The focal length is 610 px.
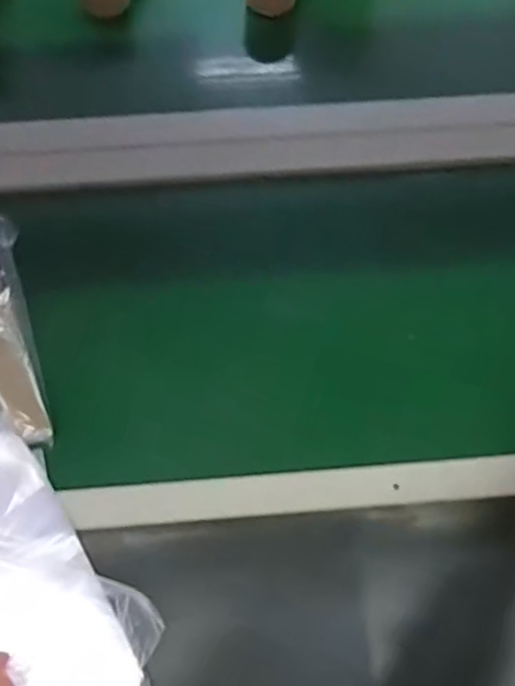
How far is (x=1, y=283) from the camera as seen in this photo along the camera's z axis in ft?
1.653

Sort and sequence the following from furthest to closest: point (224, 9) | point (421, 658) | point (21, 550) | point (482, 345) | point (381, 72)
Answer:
point (381, 72) > point (224, 9) > point (482, 345) > point (421, 658) > point (21, 550)

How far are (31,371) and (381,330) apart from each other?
29.6 centimetres

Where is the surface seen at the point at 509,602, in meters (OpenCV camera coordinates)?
(0.209, 0.214, 0.479)

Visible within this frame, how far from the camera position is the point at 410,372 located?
0.540 meters

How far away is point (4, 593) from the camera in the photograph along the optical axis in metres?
0.414

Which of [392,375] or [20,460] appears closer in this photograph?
[20,460]

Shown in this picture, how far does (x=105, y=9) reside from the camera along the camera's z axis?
75.1 cm

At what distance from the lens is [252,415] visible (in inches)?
20.20

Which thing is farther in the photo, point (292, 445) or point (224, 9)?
point (224, 9)

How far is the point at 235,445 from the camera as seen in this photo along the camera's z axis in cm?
50.4

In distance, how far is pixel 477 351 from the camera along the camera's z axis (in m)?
0.538

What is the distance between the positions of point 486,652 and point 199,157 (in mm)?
560

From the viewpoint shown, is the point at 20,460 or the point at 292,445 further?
the point at 292,445

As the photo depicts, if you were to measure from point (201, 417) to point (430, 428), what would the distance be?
0.201m

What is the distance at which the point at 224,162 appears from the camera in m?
0.704

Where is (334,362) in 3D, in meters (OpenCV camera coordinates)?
(0.066, 0.020, 0.533)

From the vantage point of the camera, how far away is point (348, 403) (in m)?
0.532

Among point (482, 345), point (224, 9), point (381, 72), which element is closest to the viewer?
point (482, 345)

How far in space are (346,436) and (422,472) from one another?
71 mm

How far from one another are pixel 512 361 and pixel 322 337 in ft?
0.540

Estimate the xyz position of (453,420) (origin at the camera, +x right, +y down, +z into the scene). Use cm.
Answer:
(17.2, 7.0, 53.7)

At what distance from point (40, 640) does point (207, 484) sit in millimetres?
173
